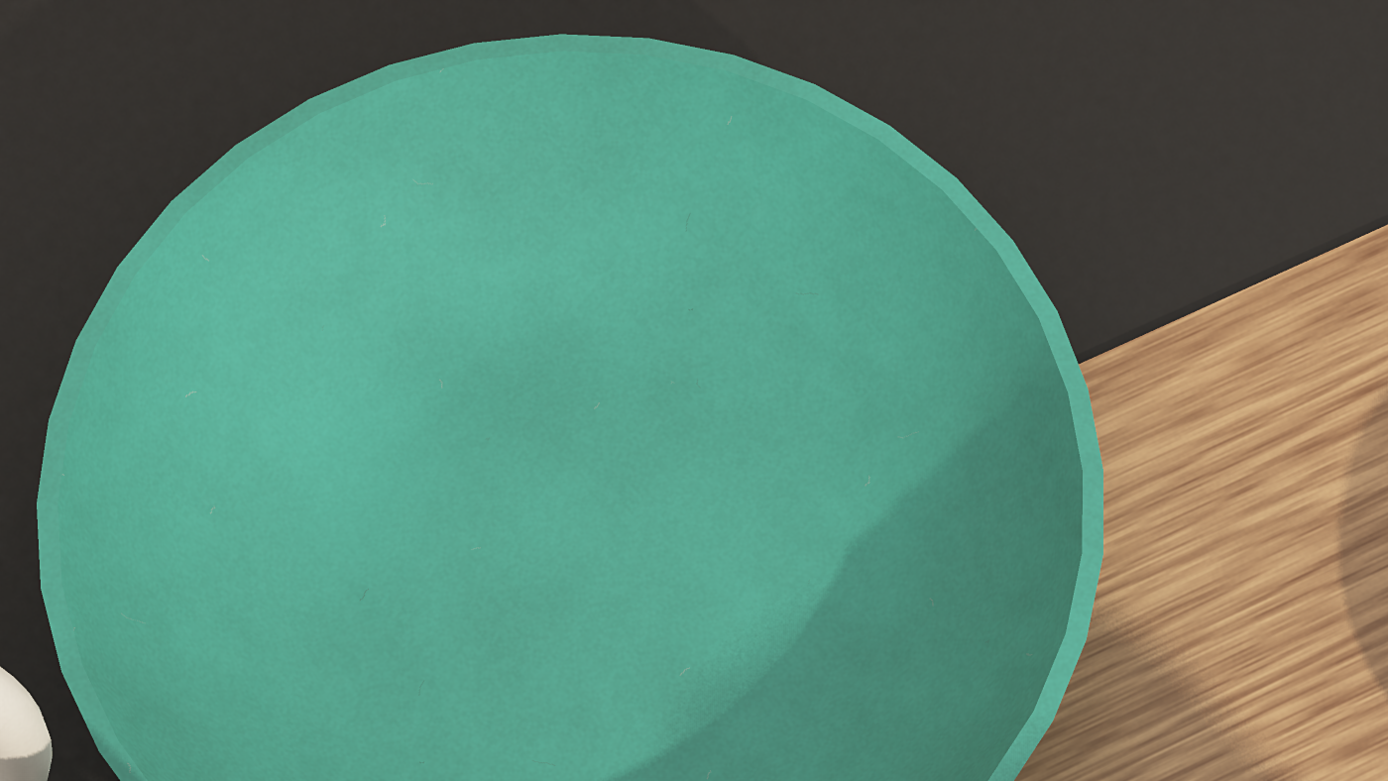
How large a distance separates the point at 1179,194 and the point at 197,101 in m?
0.16

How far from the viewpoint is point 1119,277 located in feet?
1.96

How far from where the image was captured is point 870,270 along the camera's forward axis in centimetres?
57.7

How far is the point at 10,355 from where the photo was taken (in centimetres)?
59.2

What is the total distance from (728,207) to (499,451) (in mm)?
51

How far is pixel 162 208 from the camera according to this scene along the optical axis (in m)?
0.60

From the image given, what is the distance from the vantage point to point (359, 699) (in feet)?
1.84

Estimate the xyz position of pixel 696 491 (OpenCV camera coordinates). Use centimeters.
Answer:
(0.0, 1.5, 57.5)

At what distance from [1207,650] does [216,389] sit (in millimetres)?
153

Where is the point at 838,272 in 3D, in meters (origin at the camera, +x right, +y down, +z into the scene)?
(0.022, -0.018, 0.580)

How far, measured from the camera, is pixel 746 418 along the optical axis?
581 millimetres

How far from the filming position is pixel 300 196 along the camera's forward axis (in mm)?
576

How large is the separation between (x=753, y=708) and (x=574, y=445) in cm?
5.1

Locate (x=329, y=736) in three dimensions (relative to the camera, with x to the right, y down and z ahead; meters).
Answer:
(-0.053, 0.050, 0.555)

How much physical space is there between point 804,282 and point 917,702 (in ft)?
0.23

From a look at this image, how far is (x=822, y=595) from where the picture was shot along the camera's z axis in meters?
0.57

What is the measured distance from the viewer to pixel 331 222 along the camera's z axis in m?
0.58

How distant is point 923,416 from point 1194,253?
0.06m
